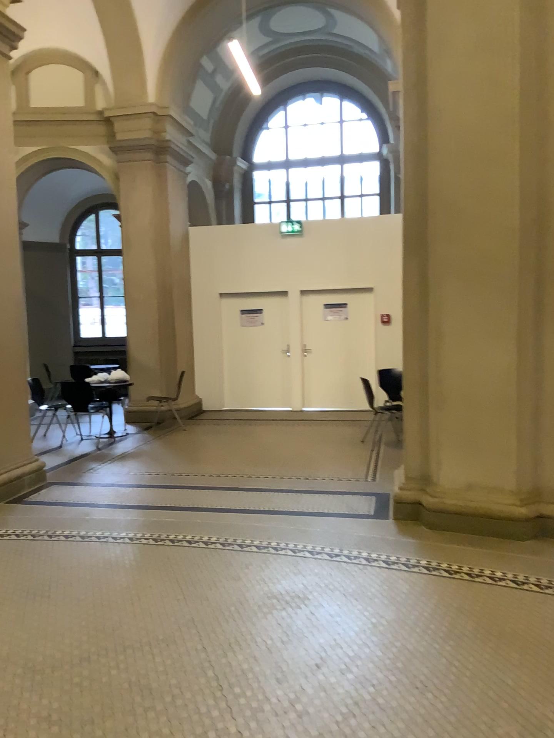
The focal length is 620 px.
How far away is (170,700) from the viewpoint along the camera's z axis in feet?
8.09

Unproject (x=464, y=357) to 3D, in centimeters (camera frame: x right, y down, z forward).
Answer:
(128, -6, 424)

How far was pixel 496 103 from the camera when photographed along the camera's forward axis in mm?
4047

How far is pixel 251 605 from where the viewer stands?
10.7 feet

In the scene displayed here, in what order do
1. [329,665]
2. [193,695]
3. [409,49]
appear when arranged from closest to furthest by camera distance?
[193,695], [329,665], [409,49]

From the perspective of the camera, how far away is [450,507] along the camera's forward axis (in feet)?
14.2

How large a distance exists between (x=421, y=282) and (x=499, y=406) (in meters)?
1.04

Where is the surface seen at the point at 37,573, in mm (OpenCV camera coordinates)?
(-1469, 1264, 3764)

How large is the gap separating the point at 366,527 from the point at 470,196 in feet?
7.90

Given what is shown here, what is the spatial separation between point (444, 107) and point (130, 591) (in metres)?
3.69

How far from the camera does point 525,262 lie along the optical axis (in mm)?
4051

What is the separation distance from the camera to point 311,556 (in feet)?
12.8

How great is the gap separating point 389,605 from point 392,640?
1.14 ft

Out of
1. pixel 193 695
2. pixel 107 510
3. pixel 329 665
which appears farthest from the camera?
pixel 107 510

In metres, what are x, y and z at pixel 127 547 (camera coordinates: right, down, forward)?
(-1.02, 1.22, 4.14)

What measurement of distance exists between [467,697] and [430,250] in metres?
2.93

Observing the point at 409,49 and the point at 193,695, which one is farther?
the point at 409,49

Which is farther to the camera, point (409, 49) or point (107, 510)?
point (107, 510)

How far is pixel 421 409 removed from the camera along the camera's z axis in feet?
15.1

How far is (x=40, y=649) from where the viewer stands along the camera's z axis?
2.88 meters

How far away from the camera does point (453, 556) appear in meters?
3.84

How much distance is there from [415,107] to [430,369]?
6.09ft
